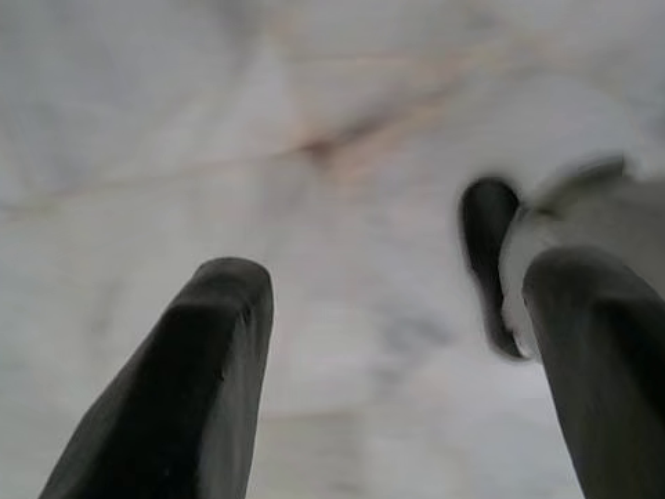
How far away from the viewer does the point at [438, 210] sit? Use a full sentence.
The distance from the camera to the point at [438, 210] is 592 mm.

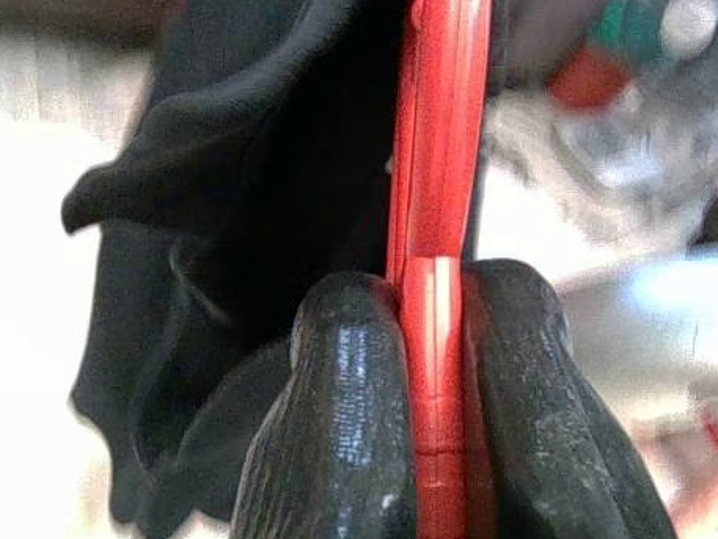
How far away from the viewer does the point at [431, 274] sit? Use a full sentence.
The distance from the camera to the point at [431, 274] is 81 mm.

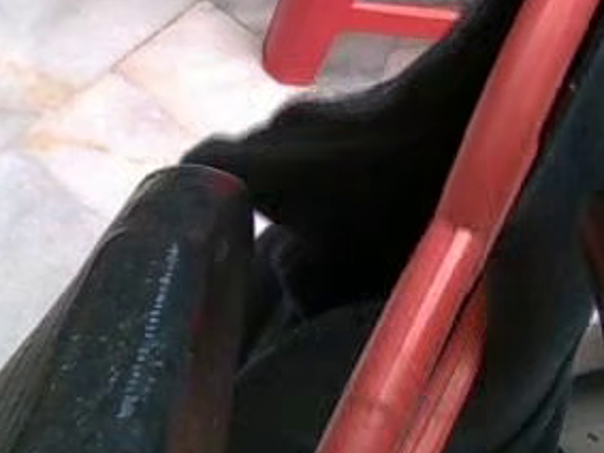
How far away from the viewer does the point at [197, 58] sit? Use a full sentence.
The distance from the camera to the point at [197, 58] is 998 mm.

